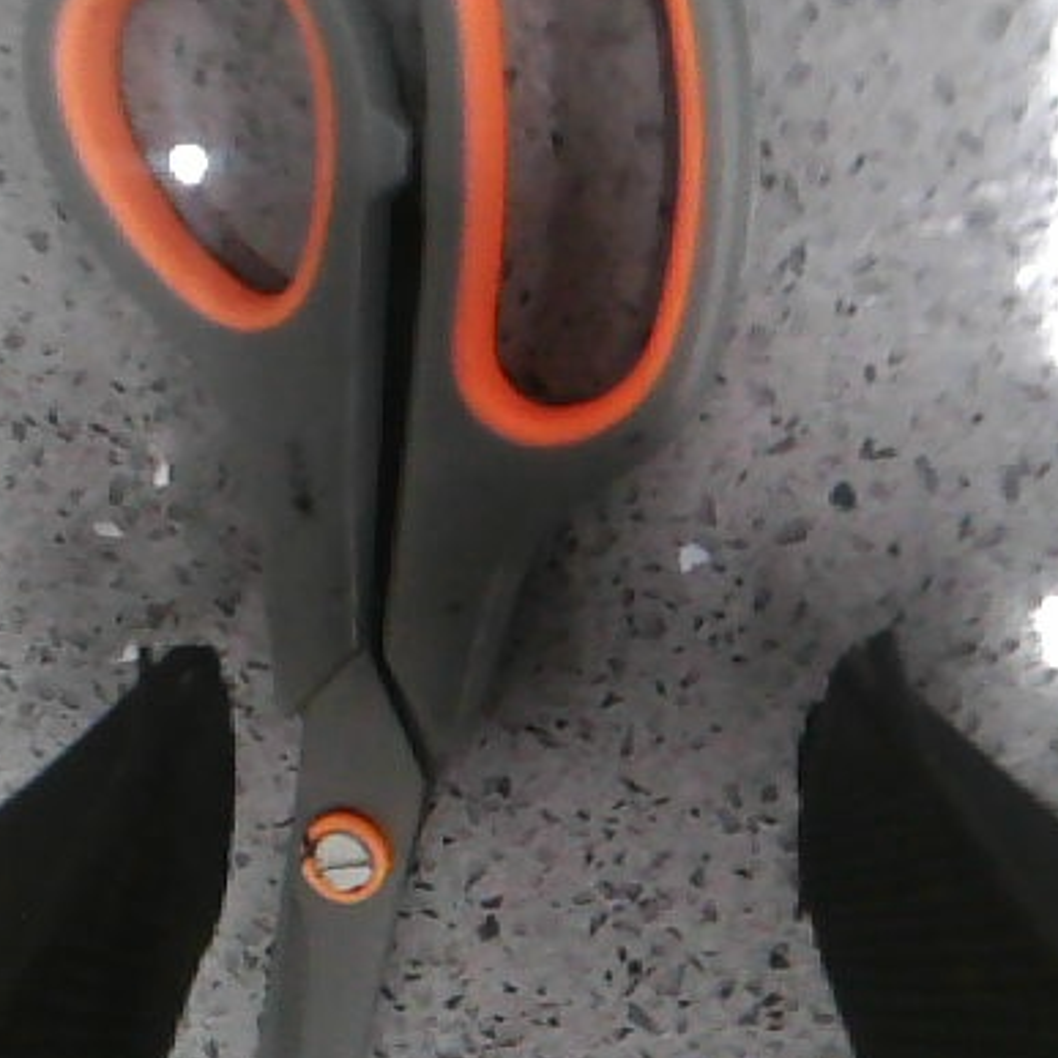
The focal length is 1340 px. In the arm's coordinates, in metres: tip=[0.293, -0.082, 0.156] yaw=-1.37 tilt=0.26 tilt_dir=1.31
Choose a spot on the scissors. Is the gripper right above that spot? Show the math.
Scissors: pixel (411, 477)
Where the gripper would land: (597, 581)
Gap right in the picture ~ -0.020 m
Gap up in the picture ~ 0.013 m
Picture right, in the arm's axes = (cos(yaw), sin(yaw)) = (cos(-1.37), sin(-1.37)) = (0.199, -0.980)
Picture up, in the arm's axes = (-sin(yaw), cos(yaw)) = (0.980, 0.199)
Move = gap right * picture right + gap up * picture up = -0.020 * (0.199, -0.980) + 0.013 * (0.980, 0.199) = (0.009, 0.022) m
New position = tip + move = (0.293, -0.082) + (0.009, 0.022) = (0.302, -0.060) m
Distance to move = sqrt(0.009**2 + 0.022**2) = 0.024 m
Lined up (within 0.02 m)? 0.024 >= 0.02, so no
